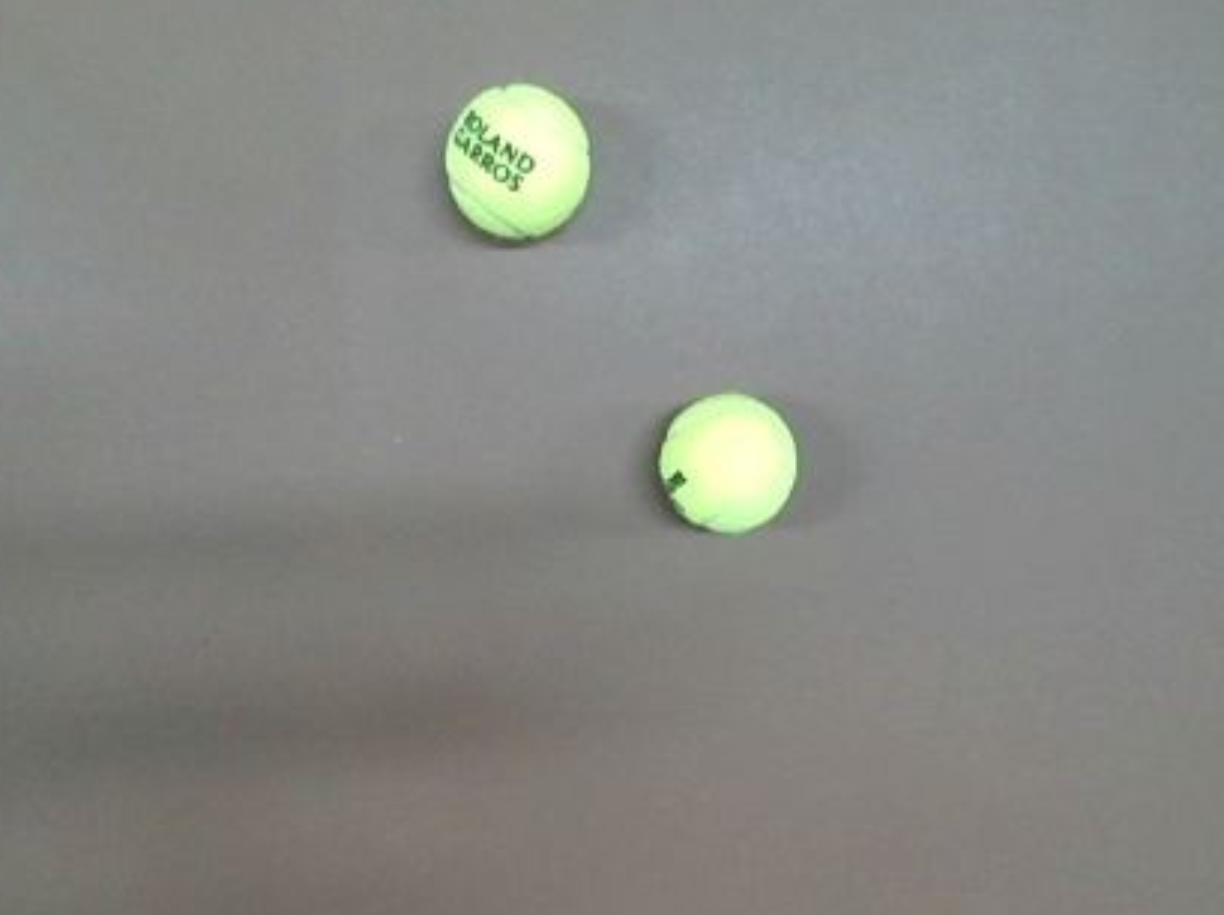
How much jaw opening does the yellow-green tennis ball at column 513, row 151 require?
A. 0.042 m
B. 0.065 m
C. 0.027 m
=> B
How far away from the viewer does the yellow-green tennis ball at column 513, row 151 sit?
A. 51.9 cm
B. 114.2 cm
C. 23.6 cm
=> A
